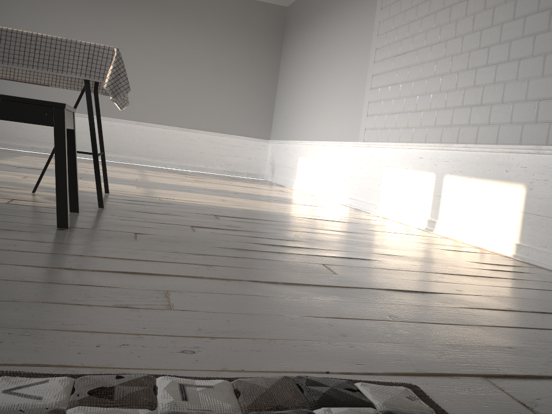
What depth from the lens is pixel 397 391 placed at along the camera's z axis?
0.87 m

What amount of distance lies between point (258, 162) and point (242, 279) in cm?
651

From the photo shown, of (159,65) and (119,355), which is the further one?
(159,65)

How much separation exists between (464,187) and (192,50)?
208 inches

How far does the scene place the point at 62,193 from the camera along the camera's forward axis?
1.97 m

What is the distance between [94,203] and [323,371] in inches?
83.1

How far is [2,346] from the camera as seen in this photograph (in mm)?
884

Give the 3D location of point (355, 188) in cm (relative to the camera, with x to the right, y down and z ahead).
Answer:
(73, -17, 490)

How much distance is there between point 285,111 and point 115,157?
2.46 m

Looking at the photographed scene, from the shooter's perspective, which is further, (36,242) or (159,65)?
(159,65)

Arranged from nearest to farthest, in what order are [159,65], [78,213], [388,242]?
[78,213] < [388,242] < [159,65]

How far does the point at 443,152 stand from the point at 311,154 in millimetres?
2670

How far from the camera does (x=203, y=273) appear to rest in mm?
1577

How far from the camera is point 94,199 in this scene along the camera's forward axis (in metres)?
2.95

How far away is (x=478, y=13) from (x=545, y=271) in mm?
1701

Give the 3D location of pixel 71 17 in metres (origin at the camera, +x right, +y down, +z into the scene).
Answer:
(-2.78, -2.56, 7.09)

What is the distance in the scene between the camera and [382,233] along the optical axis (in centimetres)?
318

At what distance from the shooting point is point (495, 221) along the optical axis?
3044 mm

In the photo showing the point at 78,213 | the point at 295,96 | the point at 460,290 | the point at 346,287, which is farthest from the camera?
the point at 295,96

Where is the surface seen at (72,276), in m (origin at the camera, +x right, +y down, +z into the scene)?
(-0.51, 0.17, 1.37)

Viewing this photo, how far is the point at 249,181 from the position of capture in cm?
696

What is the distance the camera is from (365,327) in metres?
1.27

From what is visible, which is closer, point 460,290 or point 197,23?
point 460,290
